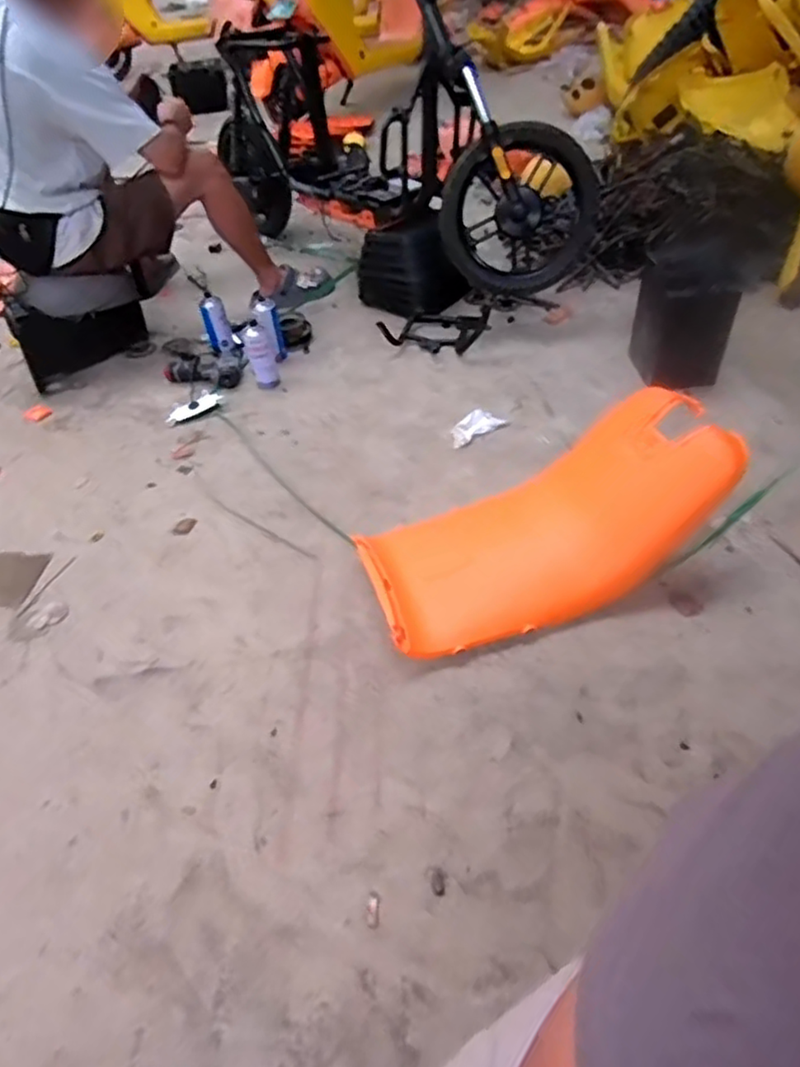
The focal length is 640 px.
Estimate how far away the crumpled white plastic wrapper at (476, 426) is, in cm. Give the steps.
Edge pixels: (453, 447), (505, 420)
Physical span ≈ 13.7 cm
Span in the image = √((505 − 453)² + (447 − 420)²) = 59 px
Distance from the camera = focal length × physical span / span in the image = 640 × 13.7 / 59 = 148.6 cm
